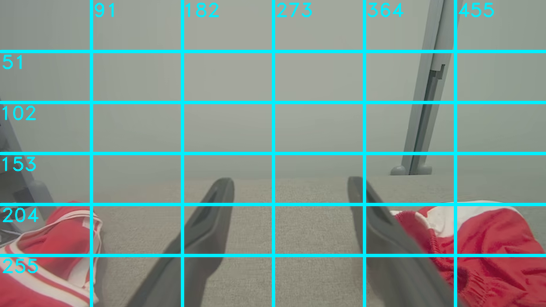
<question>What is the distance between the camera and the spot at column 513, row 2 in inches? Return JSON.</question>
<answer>{"result_in": 23.0}</answer>
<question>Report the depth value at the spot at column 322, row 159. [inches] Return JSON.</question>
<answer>{"result_in": 29.6}</answer>
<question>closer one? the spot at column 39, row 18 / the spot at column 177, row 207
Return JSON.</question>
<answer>{"result": "spot at column 177, row 207"}</answer>
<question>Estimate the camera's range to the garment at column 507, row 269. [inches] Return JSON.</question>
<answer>{"result_in": 8.2}</answer>
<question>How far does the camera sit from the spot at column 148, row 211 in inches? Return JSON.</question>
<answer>{"result_in": 15.7}</answer>
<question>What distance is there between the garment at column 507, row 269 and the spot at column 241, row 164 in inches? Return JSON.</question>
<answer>{"result_in": 24.1}</answer>
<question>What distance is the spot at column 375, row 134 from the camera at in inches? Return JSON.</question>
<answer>{"result_in": 28.5}</answer>
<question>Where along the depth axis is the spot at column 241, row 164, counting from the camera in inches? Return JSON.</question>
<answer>{"result_in": 29.8}</answer>
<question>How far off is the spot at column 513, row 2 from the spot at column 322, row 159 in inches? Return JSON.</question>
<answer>{"result_in": 21.8}</answer>
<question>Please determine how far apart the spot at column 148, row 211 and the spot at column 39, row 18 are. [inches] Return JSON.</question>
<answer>{"result_in": 20.4}</answer>
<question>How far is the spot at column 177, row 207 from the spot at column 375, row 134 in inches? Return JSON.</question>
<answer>{"result_in": 20.6}</answer>
